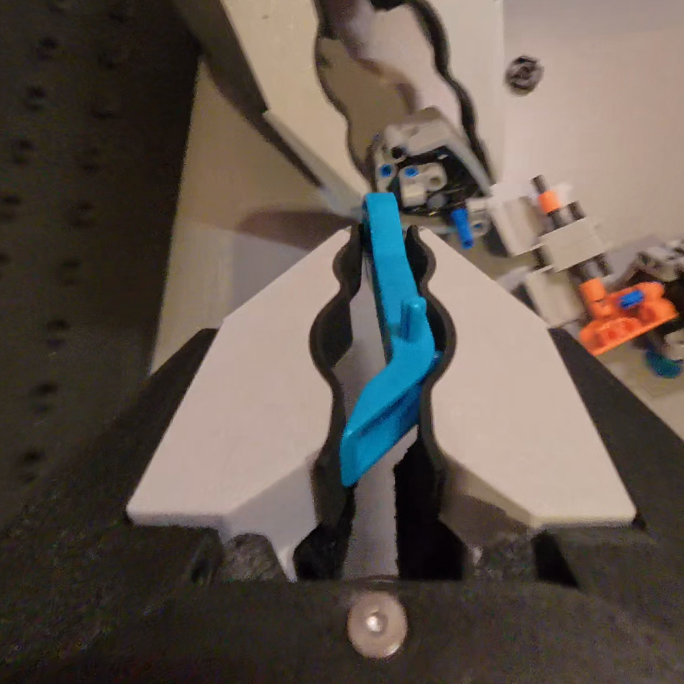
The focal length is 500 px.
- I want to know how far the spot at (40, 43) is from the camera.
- ~190mm
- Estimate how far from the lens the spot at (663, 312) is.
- ~171mm
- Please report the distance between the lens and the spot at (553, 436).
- ~74mm
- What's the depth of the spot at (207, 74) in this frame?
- ~212mm
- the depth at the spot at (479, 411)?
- ~78mm
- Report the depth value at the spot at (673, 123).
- ~207mm
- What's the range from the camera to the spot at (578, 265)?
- ~190mm
